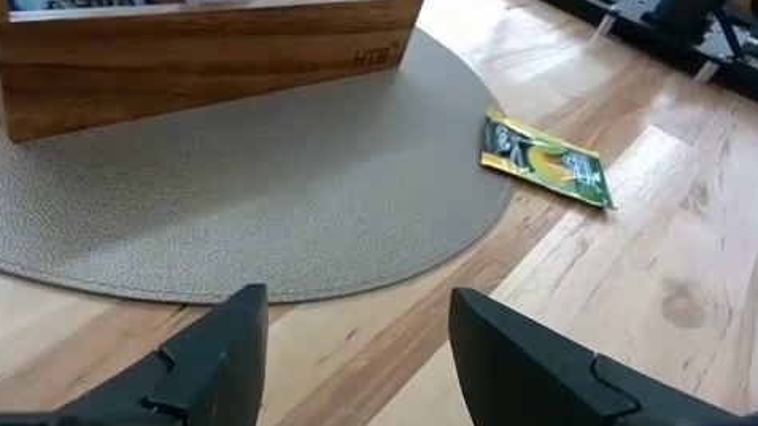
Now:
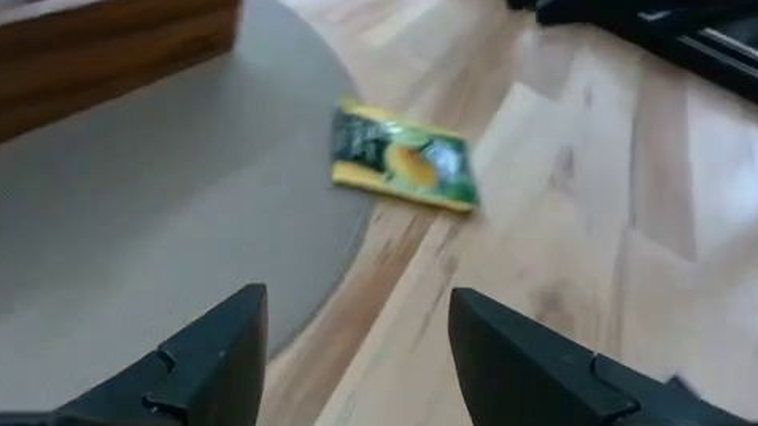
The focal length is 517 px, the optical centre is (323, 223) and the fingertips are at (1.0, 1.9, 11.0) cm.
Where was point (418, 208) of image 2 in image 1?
[554, 198]
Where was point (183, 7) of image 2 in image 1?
[373, 20]
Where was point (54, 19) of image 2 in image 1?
[288, 11]
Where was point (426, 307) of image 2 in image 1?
[557, 273]
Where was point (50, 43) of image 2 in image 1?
[281, 29]
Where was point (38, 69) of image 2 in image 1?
[269, 47]
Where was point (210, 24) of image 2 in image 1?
[388, 39]
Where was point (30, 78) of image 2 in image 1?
[262, 53]
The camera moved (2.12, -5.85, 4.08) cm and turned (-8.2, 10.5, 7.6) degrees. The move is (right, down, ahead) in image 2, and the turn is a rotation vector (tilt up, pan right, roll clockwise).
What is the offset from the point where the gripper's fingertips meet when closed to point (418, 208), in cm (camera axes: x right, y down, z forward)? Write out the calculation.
In image 1: (554, 198)
Lens distortion: small
Corrected for the turn = (554, 198) rotated by (8.2, -10.5, -7.6) degrees = (442, 103)
Parallax in y = 103 - 208 = -105 px
Pixels from centre = 103 - 223 = -120 px
Depth = (focal length × move down - pixels from centre × move ahead) / parallax = (517 × (-5.85) - (-120) × 4.08) / (-105) = (-3024.45 - (-489.6)) / (-105) = -2534.85 / (-105) = 24.1 cm
Right of the camera = (x - centre x) × depth / focal length = (418 - 323) × 24.1 / 517 = 4.4 cm
Down from the camera = (y - centre y) × depth / focal length = (208 - 223) × 24.1 / 517 = -0.7 cm
Offset = (right, down, depth) - fingertips = (4.4, -0.7, 24.1) - (1.0, 1.9, 11.0) = (3.4, -2.6, 13.1) cm
If I closed now, would that point be between the fingertips? no
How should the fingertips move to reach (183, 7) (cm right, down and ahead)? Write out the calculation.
In image 1: (373, 20)
Lens distortion: small
Corrected for the turn = (373, 20) rotated by (8.2, -10.5, -7.6) degrees = (244, -71)
Parallax in y = -71 - 7 = -78 px
Pixels from centre = -71 - 223 = -294 px
Depth = (focal length × move down - pixels from centre × move ahead) / parallax = (517 × (-5.85) - (-294) × 4.08) / (-78) = (-3024.45 - (-1199.52)) / (-78) = -1824.93 / (-78) = 23.4 cm
Right of the camera = (x - centre x) × depth / focal length = (183 - 323) × 23.4 / 517 = -6.3 cm
Down from the camera = (y - centre y) × depth / focal length = (7 - 223) × 23.4 / 517 = -9.8 cm
Offset = (right, down, depth) - fingertips = (-6.3, -9.8, 23.4) - (1.0, 1.9, 11.0) = (-7.3, -11.7, 12.4) cm
If I closed now, would that point be between the fingertips? no
